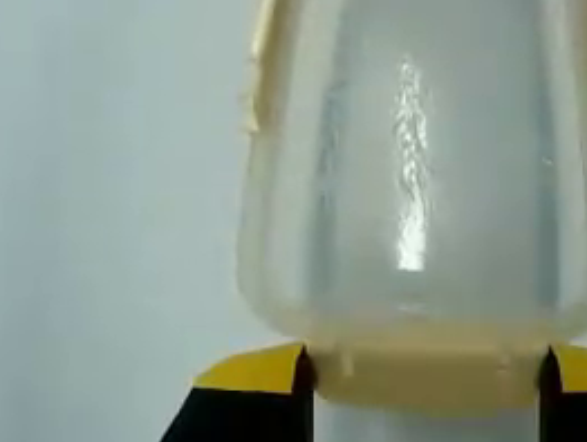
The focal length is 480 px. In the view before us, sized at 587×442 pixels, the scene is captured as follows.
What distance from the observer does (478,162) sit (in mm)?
171

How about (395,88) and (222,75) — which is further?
(222,75)

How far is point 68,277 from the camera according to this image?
265 millimetres

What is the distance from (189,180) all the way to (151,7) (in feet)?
0.429

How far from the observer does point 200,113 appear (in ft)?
0.850

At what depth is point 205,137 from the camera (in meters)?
0.255

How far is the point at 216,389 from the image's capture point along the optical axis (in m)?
0.098

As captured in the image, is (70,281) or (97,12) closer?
(70,281)

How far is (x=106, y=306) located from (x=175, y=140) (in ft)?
0.331

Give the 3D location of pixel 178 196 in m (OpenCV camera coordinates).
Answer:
(-0.063, -0.011, 0.252)

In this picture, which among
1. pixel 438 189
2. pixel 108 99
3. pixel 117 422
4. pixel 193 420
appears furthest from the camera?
pixel 108 99

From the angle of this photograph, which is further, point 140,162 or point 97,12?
point 97,12

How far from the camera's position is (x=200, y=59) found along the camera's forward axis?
26.8cm

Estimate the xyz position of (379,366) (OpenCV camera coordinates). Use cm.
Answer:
(2.0, 3.8, 11.8)

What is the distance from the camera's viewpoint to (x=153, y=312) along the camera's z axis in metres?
0.243

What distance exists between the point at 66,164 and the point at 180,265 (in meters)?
0.111

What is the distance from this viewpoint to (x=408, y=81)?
178 mm

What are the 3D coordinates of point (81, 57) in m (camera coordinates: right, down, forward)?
(-0.157, -0.102, 0.301)

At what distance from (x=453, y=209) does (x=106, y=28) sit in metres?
0.266

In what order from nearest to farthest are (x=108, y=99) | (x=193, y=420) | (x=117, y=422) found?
(x=193, y=420) → (x=117, y=422) → (x=108, y=99)

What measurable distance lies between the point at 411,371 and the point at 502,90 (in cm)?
11.7

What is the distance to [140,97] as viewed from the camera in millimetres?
275

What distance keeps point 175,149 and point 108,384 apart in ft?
0.450
